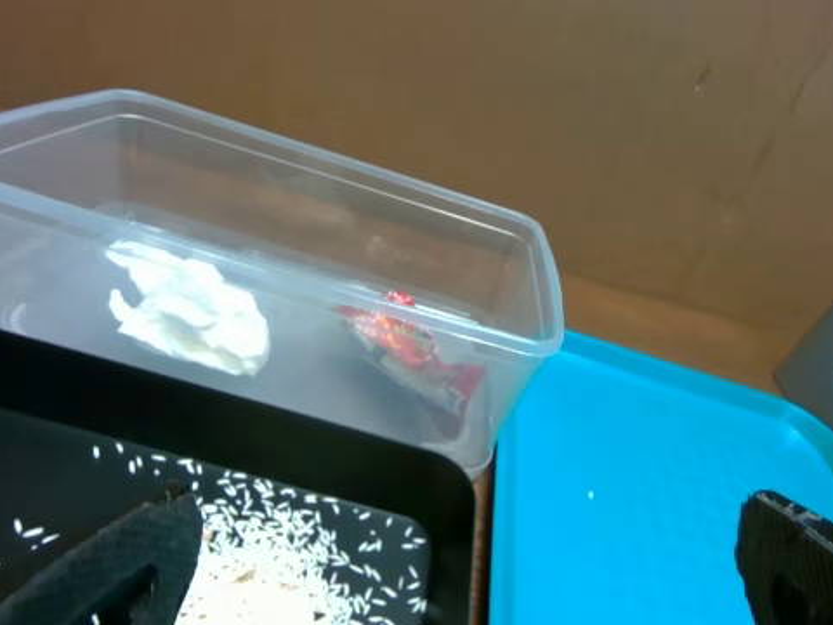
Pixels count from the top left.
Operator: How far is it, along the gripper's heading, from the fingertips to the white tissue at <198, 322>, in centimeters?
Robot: 17.4 cm
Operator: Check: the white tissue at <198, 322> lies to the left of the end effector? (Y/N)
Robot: Y
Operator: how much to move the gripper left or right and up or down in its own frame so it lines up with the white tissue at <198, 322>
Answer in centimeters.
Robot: 13.4 cm to the left, 5.2 cm down
